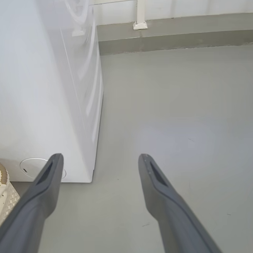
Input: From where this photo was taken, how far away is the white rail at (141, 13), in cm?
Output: 83.9 cm.
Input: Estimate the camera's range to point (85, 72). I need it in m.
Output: 0.377 m.
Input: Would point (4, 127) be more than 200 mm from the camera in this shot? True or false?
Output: True.
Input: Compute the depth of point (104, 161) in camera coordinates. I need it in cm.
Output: 48.3 cm.
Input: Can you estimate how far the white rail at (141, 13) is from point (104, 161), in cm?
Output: 69.3 cm.
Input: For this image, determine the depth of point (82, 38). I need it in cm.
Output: 34.5 cm.
